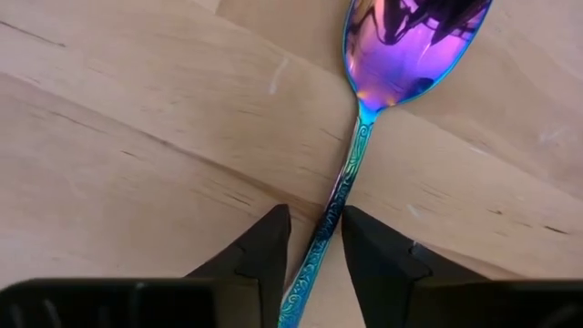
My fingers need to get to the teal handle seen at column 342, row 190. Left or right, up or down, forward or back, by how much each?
Right by 0.7cm / up by 1.3cm / back by 0.7cm.
